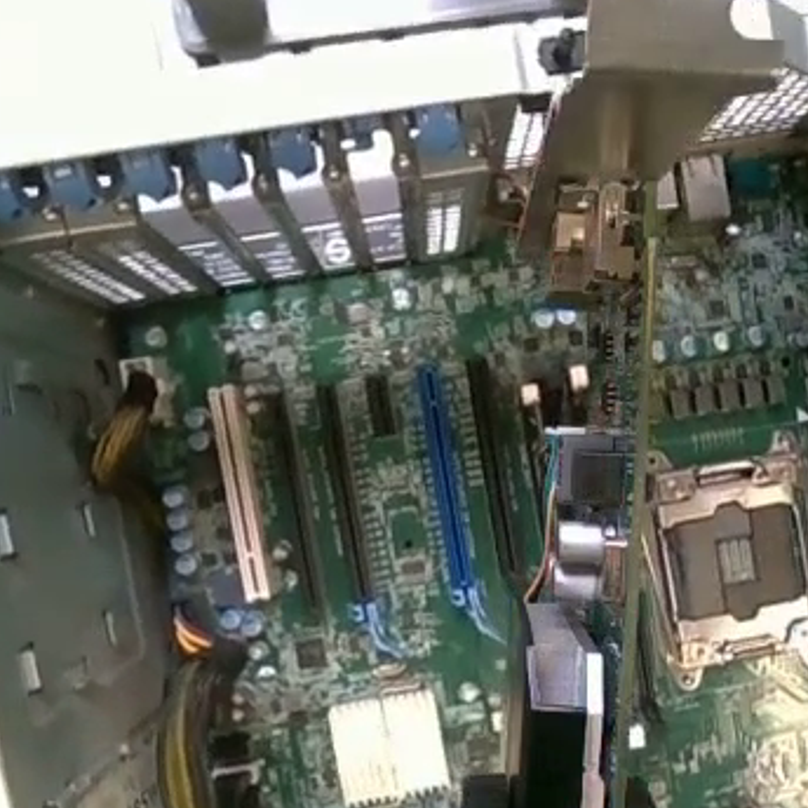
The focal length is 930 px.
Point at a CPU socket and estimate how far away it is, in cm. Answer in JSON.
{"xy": [736, 546], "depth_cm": 38.9}
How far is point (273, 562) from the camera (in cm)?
37.6
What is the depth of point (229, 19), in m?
0.371
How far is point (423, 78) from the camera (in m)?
0.226
